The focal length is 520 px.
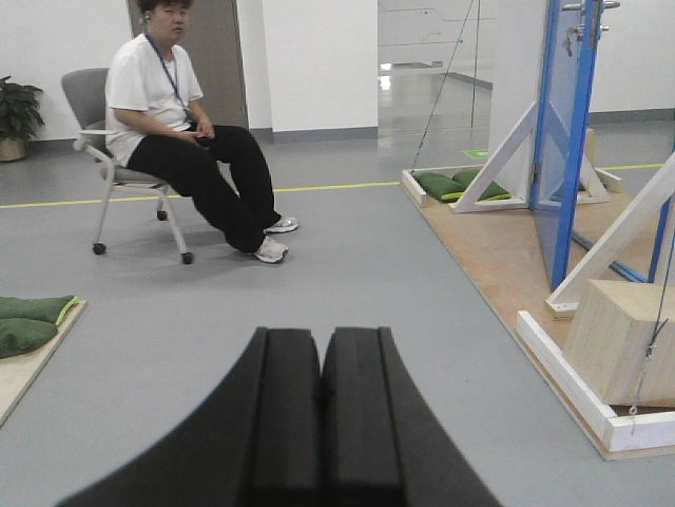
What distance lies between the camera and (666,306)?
1285mm

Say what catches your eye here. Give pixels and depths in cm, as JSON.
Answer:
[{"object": "white shirt", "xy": [159, 85], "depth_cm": 226.3}, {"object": "pale wooden box", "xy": [623, 338], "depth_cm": 123.8}]

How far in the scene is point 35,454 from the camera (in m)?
1.342

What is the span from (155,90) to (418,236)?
1.388 m

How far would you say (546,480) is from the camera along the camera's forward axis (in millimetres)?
1198

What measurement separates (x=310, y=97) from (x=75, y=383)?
3.510 meters

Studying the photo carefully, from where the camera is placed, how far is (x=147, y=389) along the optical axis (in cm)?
157.1

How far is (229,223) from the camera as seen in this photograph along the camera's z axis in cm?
224.1

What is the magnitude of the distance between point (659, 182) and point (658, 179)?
11 millimetres

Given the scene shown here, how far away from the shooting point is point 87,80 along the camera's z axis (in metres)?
2.179

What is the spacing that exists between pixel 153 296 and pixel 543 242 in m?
1.652

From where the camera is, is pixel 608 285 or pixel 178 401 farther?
pixel 178 401

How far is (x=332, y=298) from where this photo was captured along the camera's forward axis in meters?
2.039

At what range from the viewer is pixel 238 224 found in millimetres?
2259

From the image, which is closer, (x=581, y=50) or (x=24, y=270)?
(x=581, y=50)

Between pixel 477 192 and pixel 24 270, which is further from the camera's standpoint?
pixel 477 192

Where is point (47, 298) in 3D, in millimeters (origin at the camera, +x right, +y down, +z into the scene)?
(-1071, 265, 2043)

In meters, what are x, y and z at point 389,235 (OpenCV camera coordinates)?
(0.328, 0.025, 2.612)
